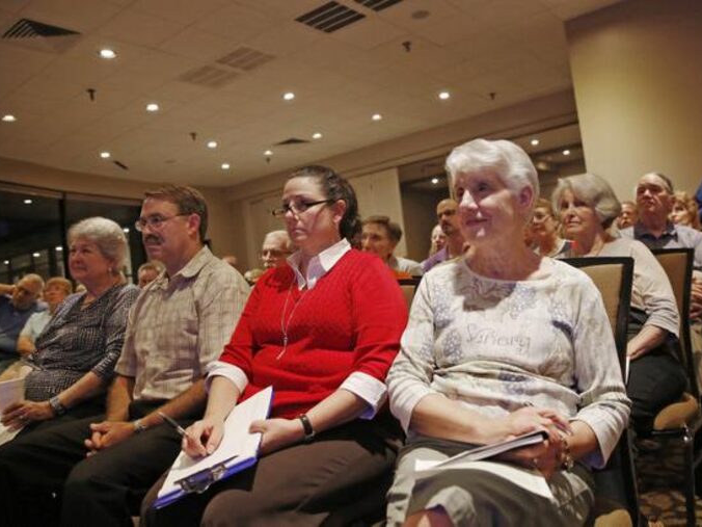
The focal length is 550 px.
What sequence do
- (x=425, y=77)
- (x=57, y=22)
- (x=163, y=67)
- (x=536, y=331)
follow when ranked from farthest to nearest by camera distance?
1. (x=425, y=77)
2. (x=163, y=67)
3. (x=57, y=22)
4. (x=536, y=331)

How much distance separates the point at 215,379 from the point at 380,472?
22.2 inches

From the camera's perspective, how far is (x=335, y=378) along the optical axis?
4.78ft

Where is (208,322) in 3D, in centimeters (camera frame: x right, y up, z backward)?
(-48, -20, -186)

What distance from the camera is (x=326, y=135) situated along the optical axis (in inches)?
361

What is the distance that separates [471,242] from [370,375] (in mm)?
415

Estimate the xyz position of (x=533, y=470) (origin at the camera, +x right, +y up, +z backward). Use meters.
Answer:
(0.34, -0.39, -1.01)

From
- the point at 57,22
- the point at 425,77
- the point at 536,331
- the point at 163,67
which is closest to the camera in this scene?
the point at 536,331

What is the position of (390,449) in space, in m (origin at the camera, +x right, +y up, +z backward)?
(0.10, -0.48, -1.42)

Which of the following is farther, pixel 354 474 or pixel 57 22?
pixel 57 22

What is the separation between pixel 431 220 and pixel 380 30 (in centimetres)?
665

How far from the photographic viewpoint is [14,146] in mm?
7885

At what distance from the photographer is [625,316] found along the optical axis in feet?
4.50

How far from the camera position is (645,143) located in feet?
17.5

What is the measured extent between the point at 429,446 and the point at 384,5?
4.73 m

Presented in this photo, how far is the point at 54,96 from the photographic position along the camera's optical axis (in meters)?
6.33

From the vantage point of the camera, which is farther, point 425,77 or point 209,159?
point 209,159

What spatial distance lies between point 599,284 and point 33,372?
85.8 inches

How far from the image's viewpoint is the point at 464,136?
30.0 ft

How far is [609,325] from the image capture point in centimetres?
121

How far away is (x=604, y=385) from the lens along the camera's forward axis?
116 cm

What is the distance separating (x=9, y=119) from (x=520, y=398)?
24.8 feet

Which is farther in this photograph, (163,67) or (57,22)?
(163,67)
